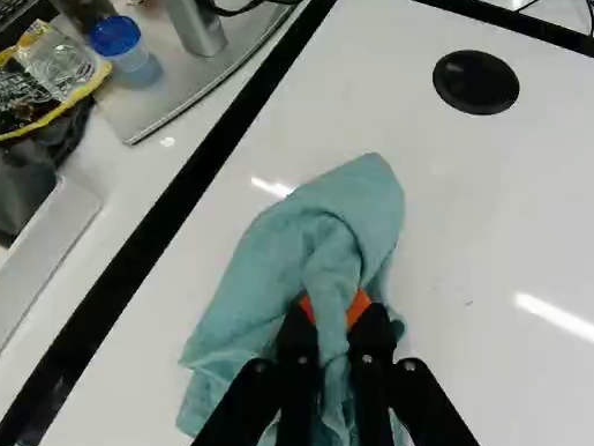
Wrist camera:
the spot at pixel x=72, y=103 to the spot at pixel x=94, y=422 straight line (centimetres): 36
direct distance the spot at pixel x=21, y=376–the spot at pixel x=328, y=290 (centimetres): 32
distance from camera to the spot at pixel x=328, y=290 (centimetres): 14
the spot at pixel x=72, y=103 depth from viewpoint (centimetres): 38
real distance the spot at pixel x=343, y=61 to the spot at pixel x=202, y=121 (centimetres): 18
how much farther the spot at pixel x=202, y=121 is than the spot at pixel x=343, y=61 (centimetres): 6
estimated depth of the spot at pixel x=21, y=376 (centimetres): 27
